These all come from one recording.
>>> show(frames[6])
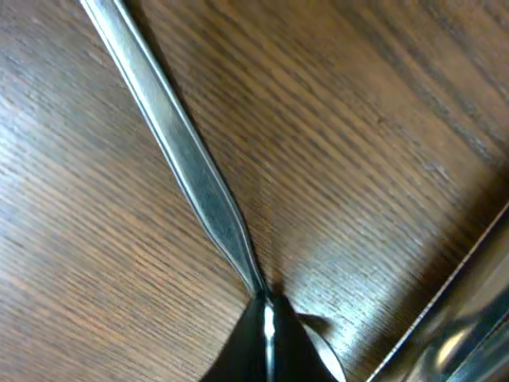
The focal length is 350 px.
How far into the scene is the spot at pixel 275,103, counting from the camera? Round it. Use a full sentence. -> From the viewpoint of this photo, the spot at pixel 275,103 is 8 cm away.
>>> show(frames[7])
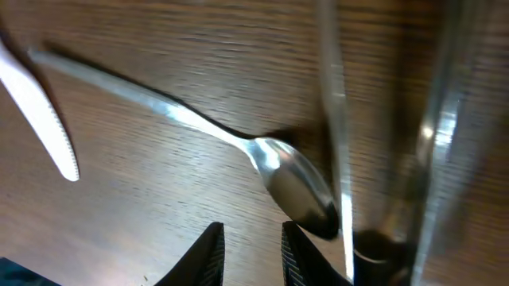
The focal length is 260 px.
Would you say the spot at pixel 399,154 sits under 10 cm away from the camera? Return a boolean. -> True
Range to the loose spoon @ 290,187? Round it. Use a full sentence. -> The camera sees the loose spoon @ 290,187 at a depth of 10 cm.
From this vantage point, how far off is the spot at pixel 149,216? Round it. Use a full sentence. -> The spot at pixel 149,216 lies at roughly 16 cm from the camera.
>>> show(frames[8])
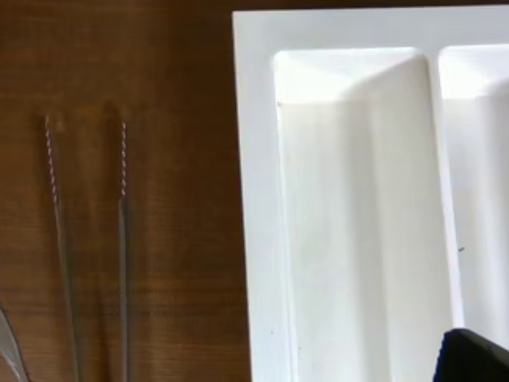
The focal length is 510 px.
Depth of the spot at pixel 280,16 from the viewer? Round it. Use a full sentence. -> Seen from the camera, the spot at pixel 280,16 lies at a depth of 24 cm.
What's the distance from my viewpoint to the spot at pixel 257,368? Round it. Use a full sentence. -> From the viewpoint of this photo, the spot at pixel 257,368 is 22 cm away.
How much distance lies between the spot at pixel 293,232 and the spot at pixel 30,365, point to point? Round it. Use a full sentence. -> The spot at pixel 30,365 lies at a distance from the spot at pixel 293,232 of about 15 cm.
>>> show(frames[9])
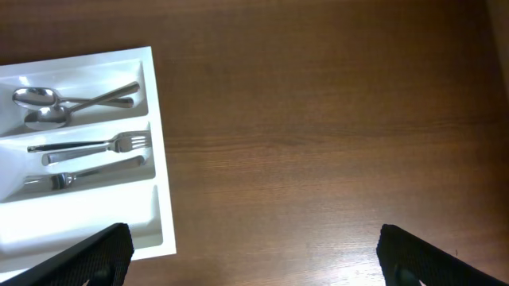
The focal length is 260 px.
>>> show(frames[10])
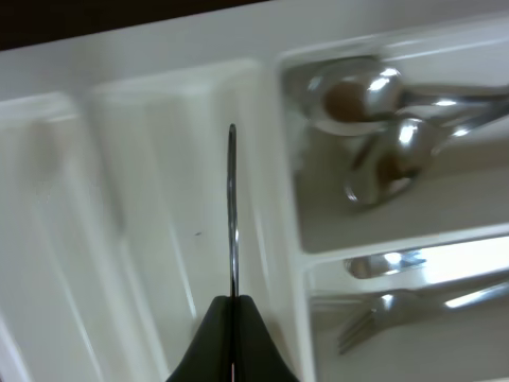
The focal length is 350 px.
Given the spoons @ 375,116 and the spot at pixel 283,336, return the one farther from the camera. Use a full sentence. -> Between the spoons @ 375,116 and the spot at pixel 283,336, the one lying at greater depth is the spot at pixel 283,336.
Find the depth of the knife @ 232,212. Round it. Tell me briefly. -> The scene depth at the knife @ 232,212 is 21 cm.
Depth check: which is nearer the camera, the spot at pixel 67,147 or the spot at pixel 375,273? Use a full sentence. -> In the depth comparison of the spot at pixel 67,147 and the spot at pixel 375,273, the closer one is the spot at pixel 67,147.
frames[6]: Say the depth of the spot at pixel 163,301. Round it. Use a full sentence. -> The distance between the lens and the spot at pixel 163,301 is 10 cm.
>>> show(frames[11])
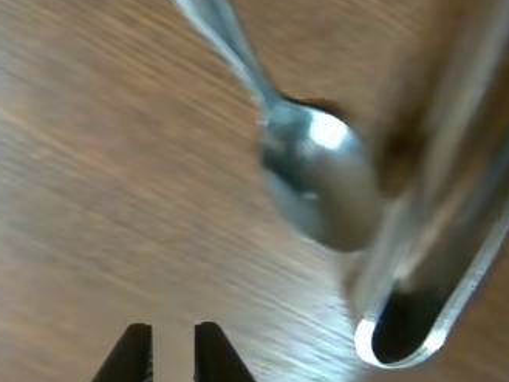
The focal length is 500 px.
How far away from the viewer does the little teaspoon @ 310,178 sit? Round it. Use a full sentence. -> From the viewpoint of this photo, the little teaspoon @ 310,178 is 15 cm away.
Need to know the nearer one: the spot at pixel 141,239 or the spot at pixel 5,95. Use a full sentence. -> Of the spot at pixel 5,95 and the spot at pixel 141,239, the one nearer the lens is the spot at pixel 5,95.
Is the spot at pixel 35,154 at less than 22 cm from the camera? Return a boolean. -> True
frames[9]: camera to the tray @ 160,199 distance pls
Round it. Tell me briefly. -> The tray @ 160,199 appears at a camera distance of 40 cm.
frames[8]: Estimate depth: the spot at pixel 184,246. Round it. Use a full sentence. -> In camera coordinates, the spot at pixel 184,246 has a depth of 27 cm.
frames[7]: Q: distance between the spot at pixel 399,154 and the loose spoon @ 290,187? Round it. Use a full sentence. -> The vector from the spot at pixel 399,154 to the loose spoon @ 290,187 has a length of 4 cm.
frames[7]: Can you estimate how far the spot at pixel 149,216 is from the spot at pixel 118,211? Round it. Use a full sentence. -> The distance separating the spot at pixel 118,211 and the spot at pixel 149,216 is roughly 3 cm.
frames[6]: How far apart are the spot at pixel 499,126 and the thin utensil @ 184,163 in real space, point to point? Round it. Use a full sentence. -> In the real scene, the spot at pixel 499,126 and the thin utensil @ 184,163 are separated by 7 cm, point to point.
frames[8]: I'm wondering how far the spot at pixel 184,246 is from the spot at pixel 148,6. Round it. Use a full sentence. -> The actual distance between the spot at pixel 148,6 and the spot at pixel 184,246 is close to 14 cm.
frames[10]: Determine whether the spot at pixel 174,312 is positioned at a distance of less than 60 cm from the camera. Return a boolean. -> True
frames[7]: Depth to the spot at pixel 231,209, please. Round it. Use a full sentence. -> By my estimate, the spot at pixel 231,209 is 12 cm from the camera.
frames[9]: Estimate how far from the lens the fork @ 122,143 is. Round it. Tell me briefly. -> The scene depth at the fork @ 122,143 is 45 cm.
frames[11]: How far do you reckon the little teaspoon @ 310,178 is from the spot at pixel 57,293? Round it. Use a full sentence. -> A string stretched from the little teaspoon @ 310,178 to the spot at pixel 57,293 would measure 9 cm.
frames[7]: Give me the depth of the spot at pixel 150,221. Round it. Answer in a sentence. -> The distance between the camera and the spot at pixel 150,221 comes out to 16 cm.
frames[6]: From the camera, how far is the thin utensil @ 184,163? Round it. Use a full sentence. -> From where the picture was taken, the thin utensil @ 184,163 is about 8 cm away.
